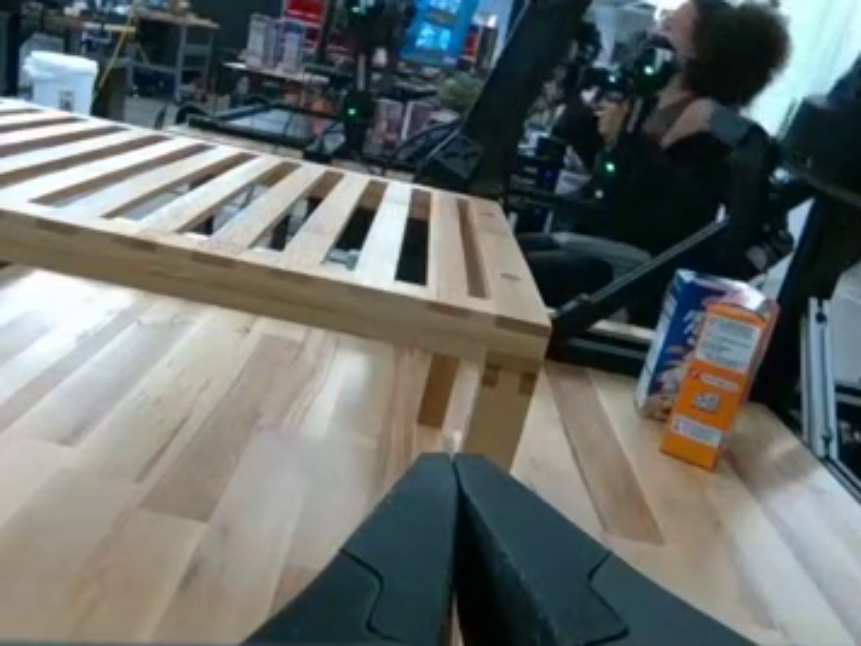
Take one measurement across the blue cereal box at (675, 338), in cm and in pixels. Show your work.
Physical size ~ 12.1 cm
Edges: (638, 400), (713, 275)
Size in the image = sqrt((713 - 638)**2 + (400 - 275)**2) = 146 px
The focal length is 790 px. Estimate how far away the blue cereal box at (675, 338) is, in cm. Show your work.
Distance from the camera = focal length * physical size / size in the image = 790 * 12.1 / 146 = 65.5 cm
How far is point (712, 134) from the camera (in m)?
0.581
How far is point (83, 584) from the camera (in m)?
0.349
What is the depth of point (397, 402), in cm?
59.8
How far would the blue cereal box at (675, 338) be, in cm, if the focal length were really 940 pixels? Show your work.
Distance from the camera = focal length * physical size / size in the image = 940 * 12.1 / 146 = 77.9 cm
